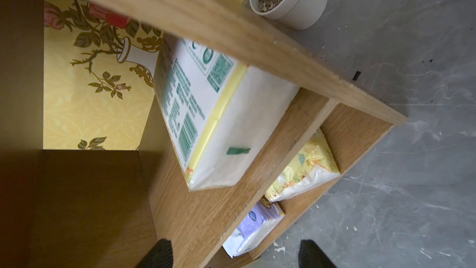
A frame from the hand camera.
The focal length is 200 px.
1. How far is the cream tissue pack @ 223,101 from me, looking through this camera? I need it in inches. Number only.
4.3
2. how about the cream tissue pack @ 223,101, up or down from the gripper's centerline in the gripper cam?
up
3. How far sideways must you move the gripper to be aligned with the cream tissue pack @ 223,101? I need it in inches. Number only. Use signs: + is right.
-0.2
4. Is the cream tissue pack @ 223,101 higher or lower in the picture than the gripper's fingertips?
higher
